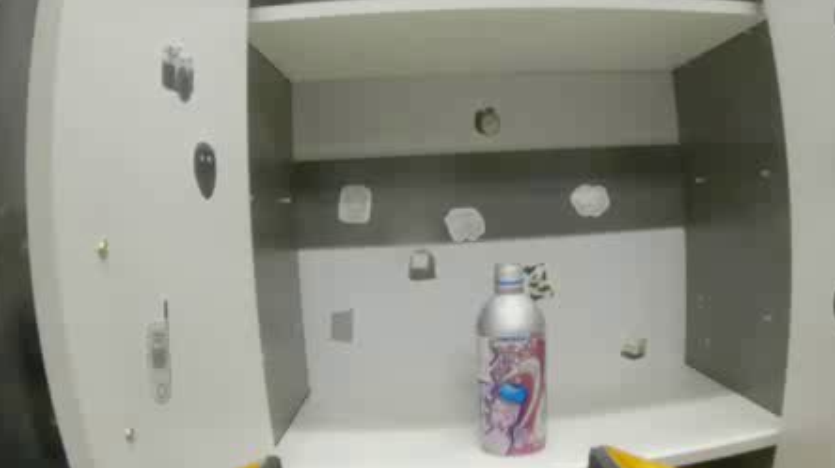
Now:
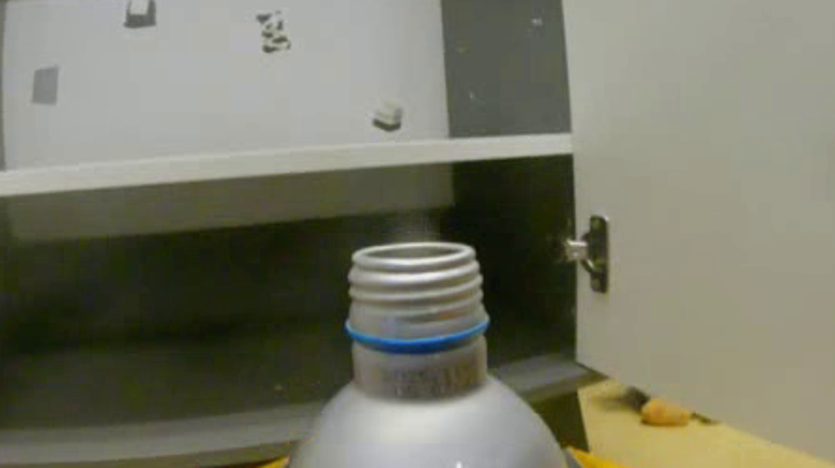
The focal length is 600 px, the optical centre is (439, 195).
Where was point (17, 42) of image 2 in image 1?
[312, 288]
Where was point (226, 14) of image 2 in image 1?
[496, 266]
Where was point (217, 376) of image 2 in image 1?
out of view
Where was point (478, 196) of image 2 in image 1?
hidden
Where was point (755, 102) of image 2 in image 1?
out of view
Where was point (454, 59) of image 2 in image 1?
[694, 299]
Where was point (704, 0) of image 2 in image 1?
out of view
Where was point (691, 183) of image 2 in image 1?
out of view
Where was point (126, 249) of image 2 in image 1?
hidden
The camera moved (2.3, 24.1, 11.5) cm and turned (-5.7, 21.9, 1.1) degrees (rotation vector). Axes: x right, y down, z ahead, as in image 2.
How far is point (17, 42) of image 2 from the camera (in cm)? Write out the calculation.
Match in image 1: (312, 288)
Lens distortion: too large to triangulate
Estimated depth ~ 48.3 cm
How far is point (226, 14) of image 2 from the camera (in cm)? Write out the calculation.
Match in image 1: (496, 266)
Lens distortion: too large to triangulate
Estimated depth ~ 57.2 cm
